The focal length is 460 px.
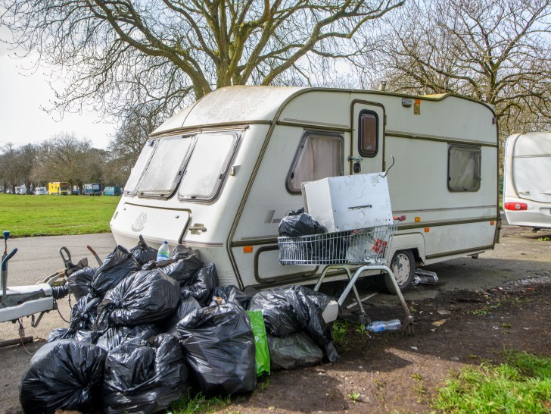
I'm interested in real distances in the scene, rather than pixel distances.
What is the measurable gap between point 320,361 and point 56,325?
2931 mm

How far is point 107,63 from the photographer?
13056mm

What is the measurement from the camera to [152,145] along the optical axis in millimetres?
5879

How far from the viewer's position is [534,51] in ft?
52.4

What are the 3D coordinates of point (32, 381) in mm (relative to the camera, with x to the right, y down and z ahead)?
(-1541, 1099, 2864)

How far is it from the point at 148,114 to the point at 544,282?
1155 centimetres

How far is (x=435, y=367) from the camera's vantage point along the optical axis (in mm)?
3857

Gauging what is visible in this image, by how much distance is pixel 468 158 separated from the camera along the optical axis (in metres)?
7.36

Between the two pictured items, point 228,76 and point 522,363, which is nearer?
point 522,363

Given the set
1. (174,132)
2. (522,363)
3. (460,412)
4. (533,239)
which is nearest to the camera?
(460,412)

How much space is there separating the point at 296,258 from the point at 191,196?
1232mm

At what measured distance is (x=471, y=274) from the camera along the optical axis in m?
8.20

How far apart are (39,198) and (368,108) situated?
5229 cm

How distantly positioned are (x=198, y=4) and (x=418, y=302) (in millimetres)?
10605

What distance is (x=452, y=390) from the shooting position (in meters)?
3.38

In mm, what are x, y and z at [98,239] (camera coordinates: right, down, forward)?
(-4762, 866, 12214)

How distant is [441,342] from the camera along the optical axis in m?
4.47

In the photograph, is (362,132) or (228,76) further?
(228,76)

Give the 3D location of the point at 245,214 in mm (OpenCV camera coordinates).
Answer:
(-294, 76, 4489)

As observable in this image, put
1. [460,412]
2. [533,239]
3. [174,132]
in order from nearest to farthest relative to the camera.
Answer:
[460,412], [174,132], [533,239]

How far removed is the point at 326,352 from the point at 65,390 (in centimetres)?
206

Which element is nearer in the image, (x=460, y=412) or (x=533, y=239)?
(x=460, y=412)

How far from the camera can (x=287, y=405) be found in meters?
3.17
